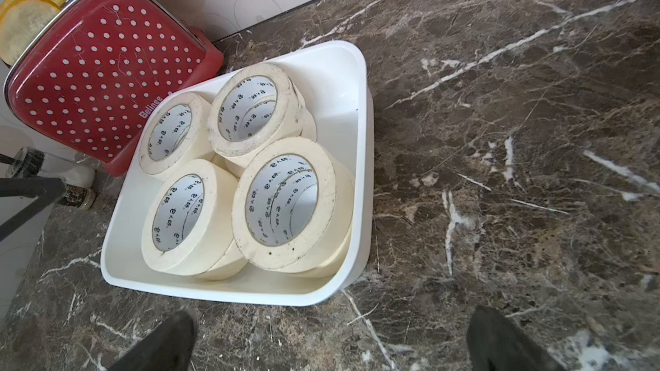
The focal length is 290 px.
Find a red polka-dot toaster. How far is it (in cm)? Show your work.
Location: (103, 83)
Endpoints: (54, 139), (166, 10)
Apparent span = √((166 - 54)² + (139 - 10)²) = 171 px
Actual span ≈ 24.4 cm
Distance from the camera = focal length × actual span / apparent span = 290 × 24.4 / 171 = 41.4 cm
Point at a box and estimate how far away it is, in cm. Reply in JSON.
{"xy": [236, 295], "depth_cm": 24.5}
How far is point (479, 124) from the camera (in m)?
0.282
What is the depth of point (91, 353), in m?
0.405
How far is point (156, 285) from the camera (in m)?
0.293
